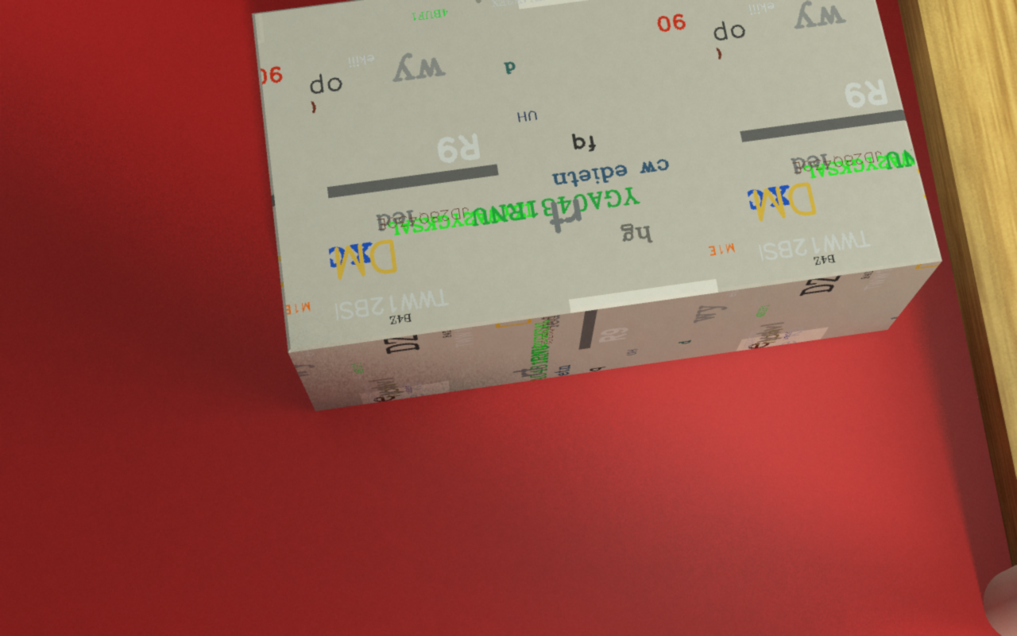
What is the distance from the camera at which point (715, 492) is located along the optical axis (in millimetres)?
426

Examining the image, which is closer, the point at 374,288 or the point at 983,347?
the point at 374,288

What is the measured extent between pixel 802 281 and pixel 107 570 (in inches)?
8.14

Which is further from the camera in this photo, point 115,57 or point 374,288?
point 115,57

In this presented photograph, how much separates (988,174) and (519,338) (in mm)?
152

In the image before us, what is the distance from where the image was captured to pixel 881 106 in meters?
0.399

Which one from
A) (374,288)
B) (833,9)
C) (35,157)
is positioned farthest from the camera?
(35,157)

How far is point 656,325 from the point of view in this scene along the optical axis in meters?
0.402

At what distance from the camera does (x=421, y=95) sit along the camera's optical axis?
399 mm

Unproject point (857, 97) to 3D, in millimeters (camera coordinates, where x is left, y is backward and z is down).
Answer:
(-93, -399, -59)

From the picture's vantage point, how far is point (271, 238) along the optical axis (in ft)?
1.475

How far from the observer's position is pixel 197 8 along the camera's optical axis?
1.556 ft

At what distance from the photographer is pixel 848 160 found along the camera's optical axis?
1.291ft

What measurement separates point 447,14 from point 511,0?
0.018 m

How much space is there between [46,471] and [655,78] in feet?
0.670

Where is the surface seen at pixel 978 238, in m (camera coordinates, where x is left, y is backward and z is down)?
(-0.136, -0.432, -0.023)

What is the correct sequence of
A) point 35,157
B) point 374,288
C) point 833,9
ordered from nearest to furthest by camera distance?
point 374,288 < point 833,9 < point 35,157

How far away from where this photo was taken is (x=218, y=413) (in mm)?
433

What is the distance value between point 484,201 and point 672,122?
0.180 ft

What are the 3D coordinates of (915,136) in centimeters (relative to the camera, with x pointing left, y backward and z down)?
(-12.6, -46.1, -5.6)

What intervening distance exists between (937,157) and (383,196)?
174mm

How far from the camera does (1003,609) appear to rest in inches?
15.77

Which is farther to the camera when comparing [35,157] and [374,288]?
[35,157]
